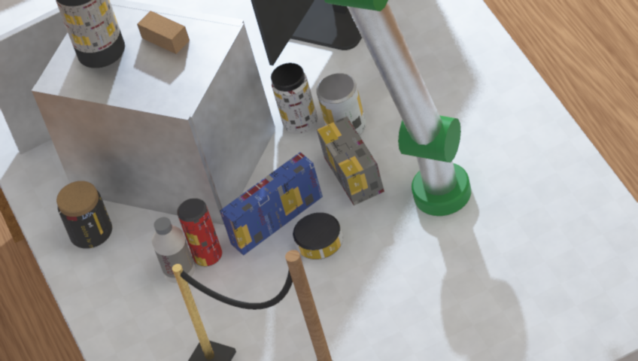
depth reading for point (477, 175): 13.3 ft
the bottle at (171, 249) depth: 13.0 ft
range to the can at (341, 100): 13.4 ft
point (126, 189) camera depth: 13.6 ft
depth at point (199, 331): 12.6 ft
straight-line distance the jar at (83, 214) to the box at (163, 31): 1.2 ft
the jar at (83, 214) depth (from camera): 13.3 ft
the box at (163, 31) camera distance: 13.1 ft
